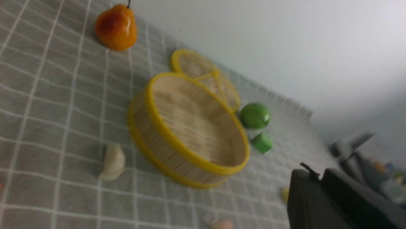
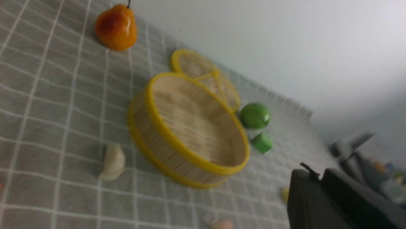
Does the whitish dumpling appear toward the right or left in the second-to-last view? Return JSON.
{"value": "left"}
